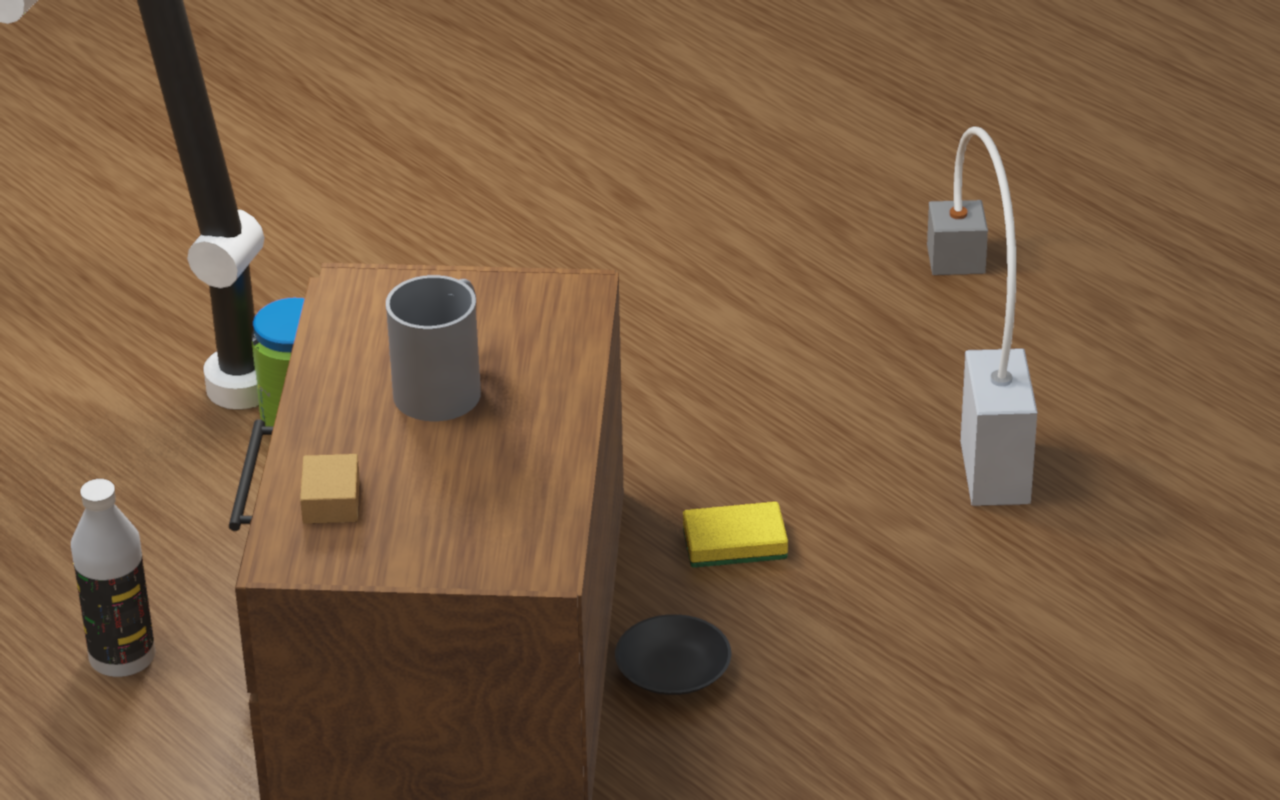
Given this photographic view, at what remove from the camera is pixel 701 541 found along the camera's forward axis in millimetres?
3219

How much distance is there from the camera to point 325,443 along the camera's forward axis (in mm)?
2950

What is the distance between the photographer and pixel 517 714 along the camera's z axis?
112.90 inches

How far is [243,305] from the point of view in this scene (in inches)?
132.73

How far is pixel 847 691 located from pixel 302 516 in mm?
561

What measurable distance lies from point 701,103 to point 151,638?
108.9cm

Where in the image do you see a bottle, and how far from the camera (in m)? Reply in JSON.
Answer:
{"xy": [111, 585], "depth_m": 3.045}

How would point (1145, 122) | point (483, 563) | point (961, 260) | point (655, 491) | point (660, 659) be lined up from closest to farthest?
point (483, 563), point (660, 659), point (655, 491), point (961, 260), point (1145, 122)

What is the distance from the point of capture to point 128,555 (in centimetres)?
303.7

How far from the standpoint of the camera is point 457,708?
2868mm

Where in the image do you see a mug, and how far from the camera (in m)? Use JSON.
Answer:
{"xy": [434, 347], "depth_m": 2.922}

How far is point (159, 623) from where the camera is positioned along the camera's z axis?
3.172m

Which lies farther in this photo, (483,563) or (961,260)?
(961,260)

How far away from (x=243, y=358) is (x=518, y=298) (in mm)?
416

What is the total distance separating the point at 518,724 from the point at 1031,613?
56.6 centimetres

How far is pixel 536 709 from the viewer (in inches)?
112.70

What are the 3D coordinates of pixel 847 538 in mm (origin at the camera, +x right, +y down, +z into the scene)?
(204, 136, 3256)

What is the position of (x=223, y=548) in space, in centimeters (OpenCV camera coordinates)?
(-40.9, 14.6, 325.8)

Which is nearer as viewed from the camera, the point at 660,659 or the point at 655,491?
the point at 660,659
